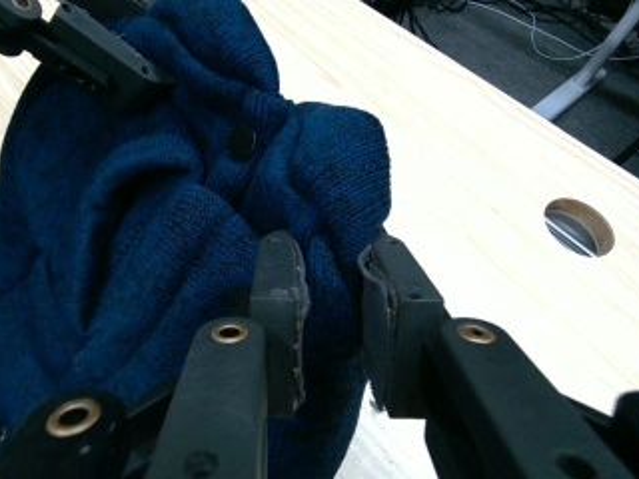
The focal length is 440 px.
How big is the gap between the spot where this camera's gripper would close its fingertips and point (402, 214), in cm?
20.1

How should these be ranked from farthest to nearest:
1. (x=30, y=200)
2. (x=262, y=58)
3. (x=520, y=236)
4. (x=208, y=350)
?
(x=520, y=236)
(x=30, y=200)
(x=262, y=58)
(x=208, y=350)

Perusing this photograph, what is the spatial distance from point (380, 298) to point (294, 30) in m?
0.373

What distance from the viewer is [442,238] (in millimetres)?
299

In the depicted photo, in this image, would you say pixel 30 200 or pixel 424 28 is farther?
pixel 424 28

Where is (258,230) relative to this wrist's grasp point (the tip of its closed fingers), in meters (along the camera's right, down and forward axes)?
(-0.017, -0.009, -0.001)

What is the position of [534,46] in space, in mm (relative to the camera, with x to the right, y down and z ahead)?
(824, -743, 1719)

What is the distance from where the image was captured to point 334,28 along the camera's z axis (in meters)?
0.405

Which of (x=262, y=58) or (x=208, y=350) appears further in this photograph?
(x=262, y=58)

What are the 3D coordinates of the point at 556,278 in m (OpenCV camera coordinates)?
(0.156, 0.026, 0.297)

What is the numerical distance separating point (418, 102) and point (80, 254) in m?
0.306

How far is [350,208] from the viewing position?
0.095 metres

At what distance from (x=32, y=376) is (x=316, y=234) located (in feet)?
0.490

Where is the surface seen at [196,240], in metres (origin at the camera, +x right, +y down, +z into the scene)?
(-0.030, 0.000, 0.105)

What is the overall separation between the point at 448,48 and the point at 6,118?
5.362 ft

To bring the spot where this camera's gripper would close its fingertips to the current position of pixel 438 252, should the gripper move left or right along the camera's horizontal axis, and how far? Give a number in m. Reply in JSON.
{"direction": "right", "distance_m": 0.077}

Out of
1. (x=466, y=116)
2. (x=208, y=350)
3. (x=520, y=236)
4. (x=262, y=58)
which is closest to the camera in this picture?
(x=208, y=350)

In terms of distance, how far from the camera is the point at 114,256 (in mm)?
138

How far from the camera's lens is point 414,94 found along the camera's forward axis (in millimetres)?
374

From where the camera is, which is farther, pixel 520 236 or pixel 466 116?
pixel 466 116

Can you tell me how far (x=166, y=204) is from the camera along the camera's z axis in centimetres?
11.1

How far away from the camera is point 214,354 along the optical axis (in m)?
0.064

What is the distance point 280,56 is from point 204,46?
26.7cm

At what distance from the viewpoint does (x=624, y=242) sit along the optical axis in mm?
326

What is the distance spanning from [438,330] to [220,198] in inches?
2.58

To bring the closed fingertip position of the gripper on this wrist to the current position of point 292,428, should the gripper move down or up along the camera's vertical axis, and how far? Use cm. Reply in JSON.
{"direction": "down", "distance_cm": 3.6}

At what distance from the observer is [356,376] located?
9.9 cm
